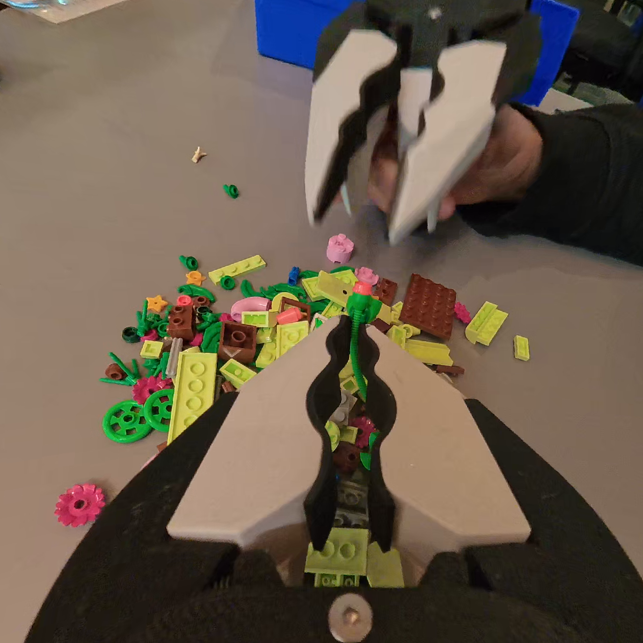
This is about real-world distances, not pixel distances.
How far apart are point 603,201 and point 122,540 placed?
348 millimetres

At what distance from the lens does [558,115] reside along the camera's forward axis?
0.278m

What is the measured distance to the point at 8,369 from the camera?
17.2 centimetres

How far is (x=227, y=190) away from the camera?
26.5cm

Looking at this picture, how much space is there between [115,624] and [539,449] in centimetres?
20.2

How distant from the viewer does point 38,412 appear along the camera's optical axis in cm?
16.3

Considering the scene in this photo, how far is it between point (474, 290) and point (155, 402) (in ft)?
0.672

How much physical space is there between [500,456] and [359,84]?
0.492ft

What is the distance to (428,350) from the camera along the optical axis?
0.675 feet

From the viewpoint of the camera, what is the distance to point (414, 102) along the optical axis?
0.196 metres

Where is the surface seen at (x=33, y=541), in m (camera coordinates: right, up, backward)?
(-0.100, -0.078, -0.135)

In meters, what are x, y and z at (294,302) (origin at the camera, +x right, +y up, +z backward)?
(-0.013, 0.008, -0.205)

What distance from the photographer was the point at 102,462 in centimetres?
15.4

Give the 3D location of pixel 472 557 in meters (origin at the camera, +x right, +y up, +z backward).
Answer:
(0.025, -0.039, -0.055)

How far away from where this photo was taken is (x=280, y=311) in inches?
7.82

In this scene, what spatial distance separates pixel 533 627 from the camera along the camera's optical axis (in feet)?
0.139

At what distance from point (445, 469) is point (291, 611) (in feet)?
0.127
